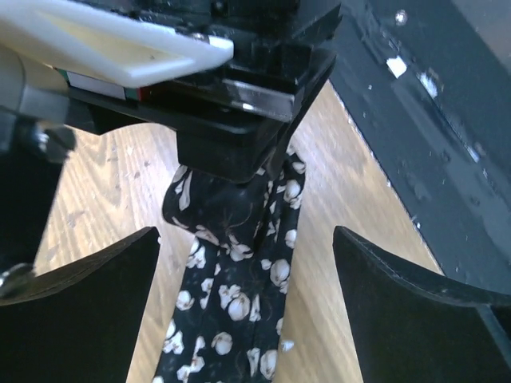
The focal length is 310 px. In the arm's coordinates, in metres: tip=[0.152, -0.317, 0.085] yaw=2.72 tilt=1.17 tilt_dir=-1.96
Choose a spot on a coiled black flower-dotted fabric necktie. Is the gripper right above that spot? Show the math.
Coiled black flower-dotted fabric necktie: pixel (222, 338)
Spot straight below the gripper: (244, 234)
Gap right in the picture: about -0.021 m
Gap up in the picture: about -0.056 m
Picture right, in the arm's axes = (cos(yaw), sin(yaw)) = (cos(2.72), sin(2.72)) = (-0.912, 0.409)
Picture up, in the arm's axes = (-sin(yaw), cos(yaw)) = (-0.409, -0.912)
Move = gap right * picture right + gap up * picture up = -0.021 * (-0.912, 0.409) + (-0.056) * (-0.409, -0.912) = (0.042, 0.042) m
Goal = tip + move = (0.152, -0.317) + (0.042, 0.042) = (0.194, -0.275) m
Distance to move = sqrt(0.042^2 + 0.042^2) = 0.059 m
Lined up (within 0.02 m)? 0.059 >= 0.02, so no
